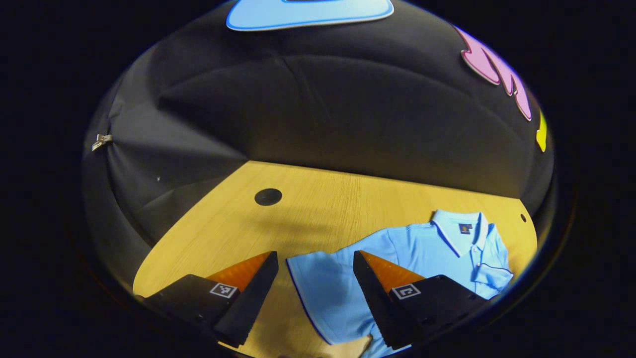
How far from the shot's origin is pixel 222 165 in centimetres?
35.2

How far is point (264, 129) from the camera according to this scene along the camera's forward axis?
0.28 metres

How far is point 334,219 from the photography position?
0.25 meters

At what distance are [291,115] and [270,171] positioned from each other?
0.493 ft

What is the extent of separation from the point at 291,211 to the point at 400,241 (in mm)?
184

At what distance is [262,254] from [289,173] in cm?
22.8

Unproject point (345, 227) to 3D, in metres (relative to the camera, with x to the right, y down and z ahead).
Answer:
(0.037, 0.078, 0.237)

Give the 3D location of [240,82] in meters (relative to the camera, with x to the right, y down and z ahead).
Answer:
(-0.133, -0.186, 0.189)

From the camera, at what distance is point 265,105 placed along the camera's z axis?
0.23 meters

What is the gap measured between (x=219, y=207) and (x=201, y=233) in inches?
2.69

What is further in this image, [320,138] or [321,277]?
[320,138]

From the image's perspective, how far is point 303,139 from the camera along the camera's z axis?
0.29m

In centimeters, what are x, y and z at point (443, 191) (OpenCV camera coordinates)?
(29.9, 2.3, 30.7)

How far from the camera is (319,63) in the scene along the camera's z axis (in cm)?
16.0

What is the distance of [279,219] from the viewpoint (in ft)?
0.80

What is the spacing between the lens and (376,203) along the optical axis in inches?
11.05

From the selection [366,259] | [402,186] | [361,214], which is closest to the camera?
[366,259]

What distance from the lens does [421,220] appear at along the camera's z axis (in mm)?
250

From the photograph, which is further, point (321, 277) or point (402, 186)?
point (402, 186)

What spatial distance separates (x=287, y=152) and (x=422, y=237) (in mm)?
317

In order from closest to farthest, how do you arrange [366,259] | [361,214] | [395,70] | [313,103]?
[366,259] → [395,70] → [313,103] → [361,214]

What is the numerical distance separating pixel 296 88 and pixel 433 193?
36.2 centimetres
